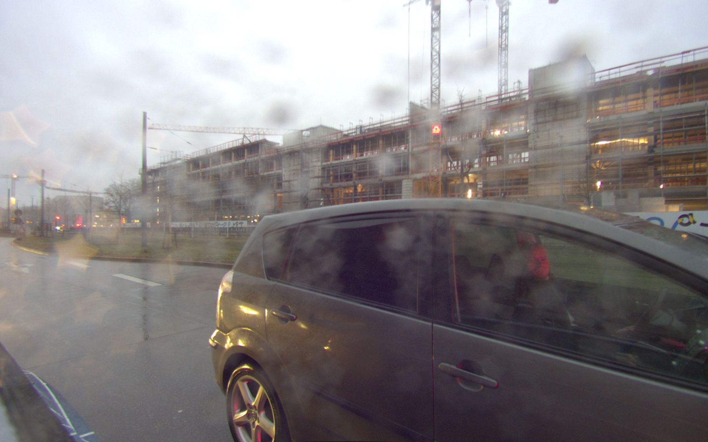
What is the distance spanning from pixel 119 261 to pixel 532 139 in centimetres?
4021

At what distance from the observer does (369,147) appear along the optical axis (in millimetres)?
65208

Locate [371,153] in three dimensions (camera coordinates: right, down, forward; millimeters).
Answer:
(3672, -10244, 58251)

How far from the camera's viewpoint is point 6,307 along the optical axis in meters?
6.72

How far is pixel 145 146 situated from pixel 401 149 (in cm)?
4597

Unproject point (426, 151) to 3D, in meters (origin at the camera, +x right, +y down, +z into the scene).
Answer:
(10.75, -9.19, 50.89)

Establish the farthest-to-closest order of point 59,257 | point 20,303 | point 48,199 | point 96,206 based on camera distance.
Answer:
point 48,199 > point 96,206 > point 59,257 > point 20,303

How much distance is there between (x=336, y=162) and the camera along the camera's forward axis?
6334cm

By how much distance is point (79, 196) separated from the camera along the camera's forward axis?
36.7 m

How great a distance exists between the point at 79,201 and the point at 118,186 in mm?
10479

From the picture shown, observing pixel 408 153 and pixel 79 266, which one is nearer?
pixel 79 266

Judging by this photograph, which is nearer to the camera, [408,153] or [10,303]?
[10,303]

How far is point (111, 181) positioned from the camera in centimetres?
2989

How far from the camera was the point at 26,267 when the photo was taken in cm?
1328

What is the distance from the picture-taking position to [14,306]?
6.75 m

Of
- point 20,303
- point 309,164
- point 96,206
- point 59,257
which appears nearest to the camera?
point 20,303

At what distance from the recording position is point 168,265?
1316cm

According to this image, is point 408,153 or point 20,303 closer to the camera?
point 20,303

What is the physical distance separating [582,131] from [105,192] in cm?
4584

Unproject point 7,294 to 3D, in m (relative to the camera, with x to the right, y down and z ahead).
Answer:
(-7.40, 1.57, 7.99)

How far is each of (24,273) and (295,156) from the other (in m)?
60.4

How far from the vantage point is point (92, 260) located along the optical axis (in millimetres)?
15517

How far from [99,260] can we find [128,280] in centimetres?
716
